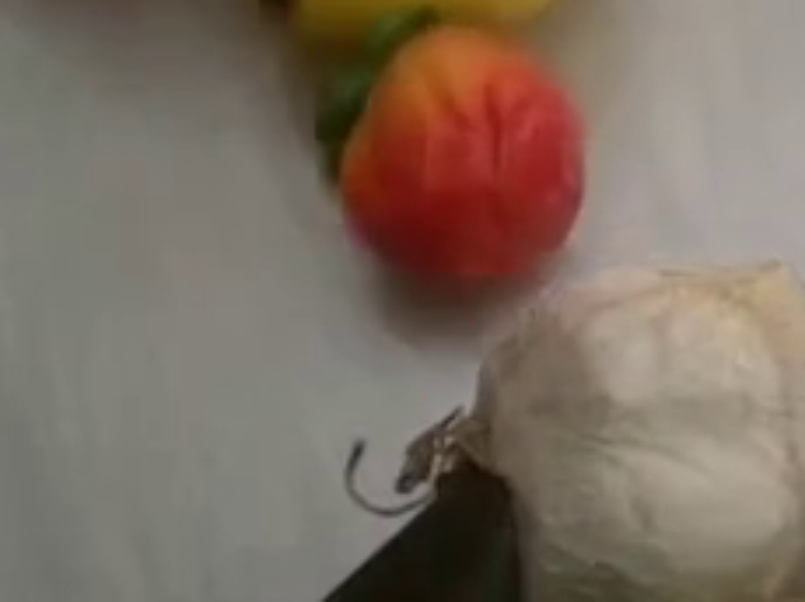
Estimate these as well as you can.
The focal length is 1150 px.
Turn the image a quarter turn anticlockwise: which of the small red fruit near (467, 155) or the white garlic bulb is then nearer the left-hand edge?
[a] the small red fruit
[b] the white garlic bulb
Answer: a
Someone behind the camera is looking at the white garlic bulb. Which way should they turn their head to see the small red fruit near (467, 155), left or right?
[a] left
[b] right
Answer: a
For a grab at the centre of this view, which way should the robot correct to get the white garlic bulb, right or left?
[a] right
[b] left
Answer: a
